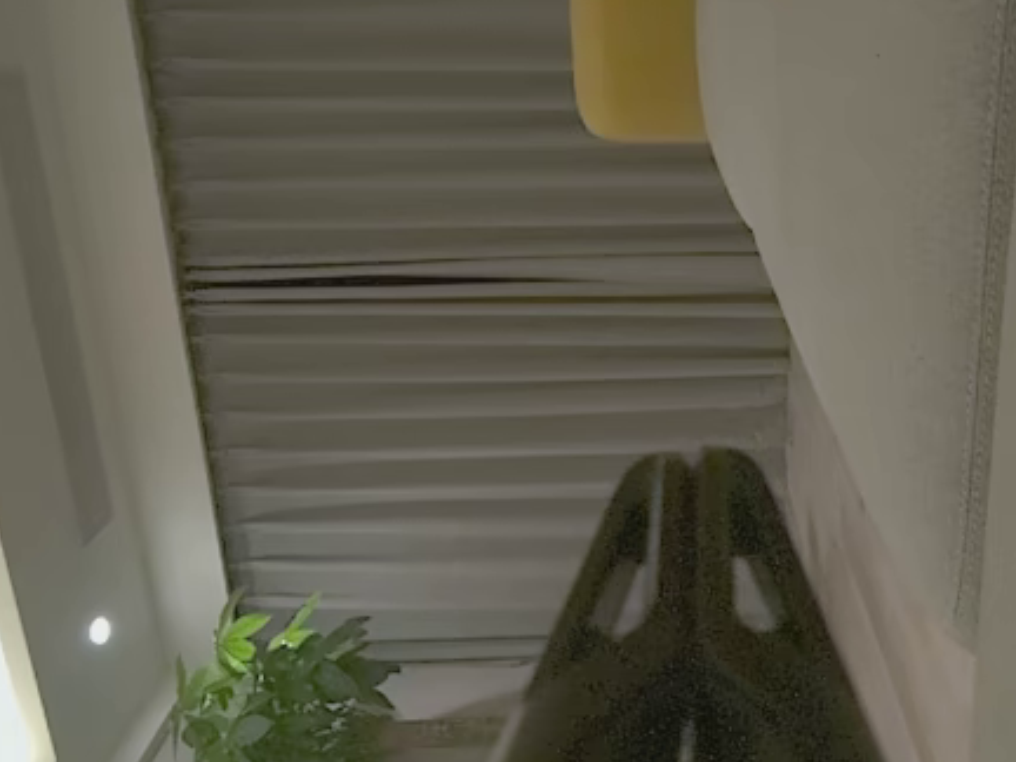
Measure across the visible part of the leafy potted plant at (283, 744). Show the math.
Actual size ~ 61.1 cm
Edges: (175, 744), (386, 744)
Size in the image = 386 - 175 = 211 px
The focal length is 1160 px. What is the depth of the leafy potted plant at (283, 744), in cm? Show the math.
Distance from the camera = focal length * actual size / size in the image = 1160 * 61.1 / 211 = 335.9 cm
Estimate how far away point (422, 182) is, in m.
3.683
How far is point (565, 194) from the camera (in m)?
3.691
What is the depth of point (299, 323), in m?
3.844
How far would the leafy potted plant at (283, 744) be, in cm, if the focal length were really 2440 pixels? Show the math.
Distance from the camera = focal length * actual size / size in the image = 2440 * 61.1 / 211 = 706.6 cm
